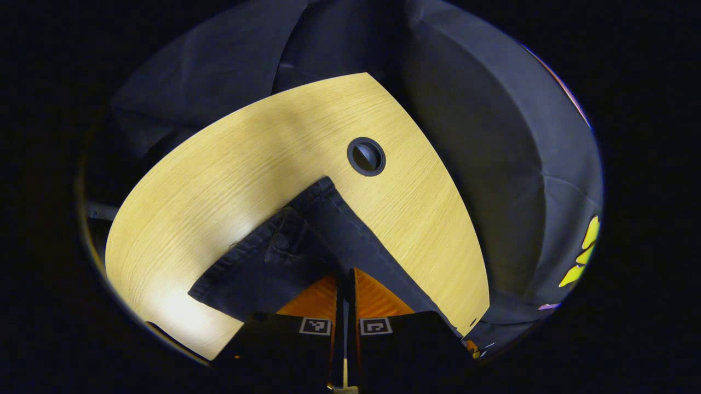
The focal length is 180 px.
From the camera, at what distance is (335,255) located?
0.182m

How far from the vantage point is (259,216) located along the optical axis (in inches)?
6.23

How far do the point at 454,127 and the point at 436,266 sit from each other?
0.286m

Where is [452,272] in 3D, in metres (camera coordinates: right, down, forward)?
(0.217, 0.174, 0.296)

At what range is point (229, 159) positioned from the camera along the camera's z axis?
149 millimetres

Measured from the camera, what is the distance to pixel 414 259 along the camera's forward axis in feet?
0.804

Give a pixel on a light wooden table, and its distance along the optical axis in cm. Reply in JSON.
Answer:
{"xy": [230, 181], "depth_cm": 14.8}

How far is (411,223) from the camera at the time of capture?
25.1 cm

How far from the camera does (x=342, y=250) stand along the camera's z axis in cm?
18.6

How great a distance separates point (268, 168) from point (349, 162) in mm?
99

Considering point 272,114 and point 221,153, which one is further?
point 272,114

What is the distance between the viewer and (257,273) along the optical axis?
5.53 inches

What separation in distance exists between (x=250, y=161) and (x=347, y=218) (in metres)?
0.130

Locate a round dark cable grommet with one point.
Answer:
(366, 157)

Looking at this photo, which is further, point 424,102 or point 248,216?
point 424,102

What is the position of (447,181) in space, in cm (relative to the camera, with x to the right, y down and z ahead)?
(19.9, -4.2, 31.5)

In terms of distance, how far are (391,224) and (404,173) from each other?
0.303 ft

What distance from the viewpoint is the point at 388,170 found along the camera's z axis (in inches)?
9.58

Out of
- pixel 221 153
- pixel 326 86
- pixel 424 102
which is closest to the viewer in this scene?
pixel 221 153
